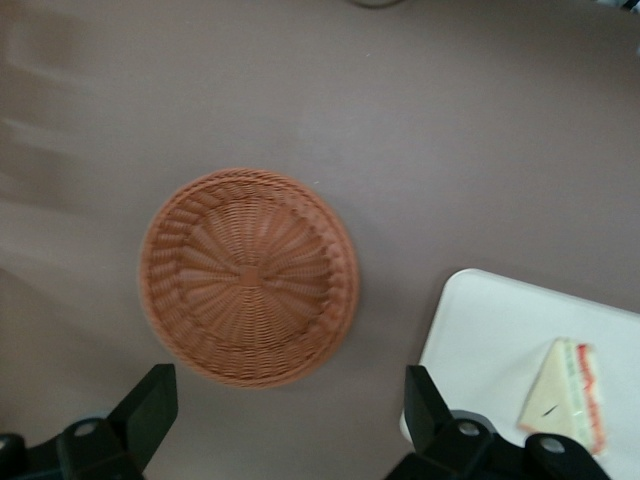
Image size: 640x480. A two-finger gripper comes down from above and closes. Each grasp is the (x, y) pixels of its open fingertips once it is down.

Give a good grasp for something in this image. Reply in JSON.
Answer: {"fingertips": [[551, 401], [607, 428]]}

